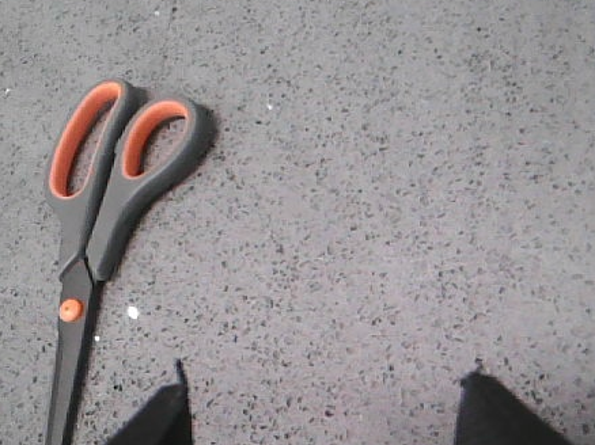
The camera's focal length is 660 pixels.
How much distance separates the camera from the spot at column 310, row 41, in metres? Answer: 0.323
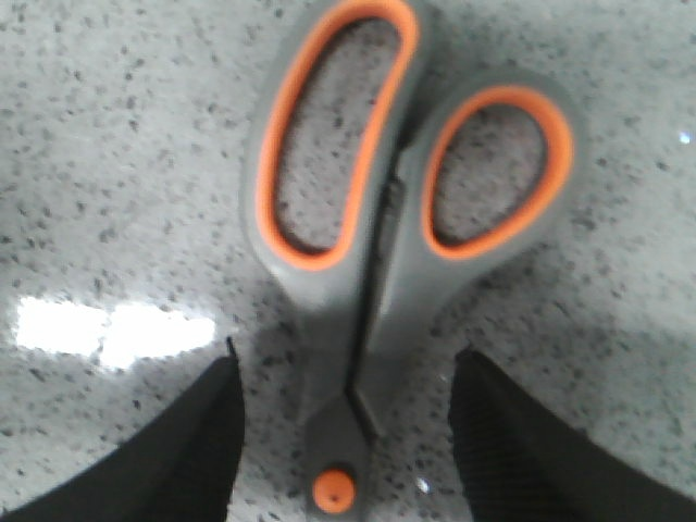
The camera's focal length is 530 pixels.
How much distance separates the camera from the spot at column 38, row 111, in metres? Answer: 0.129
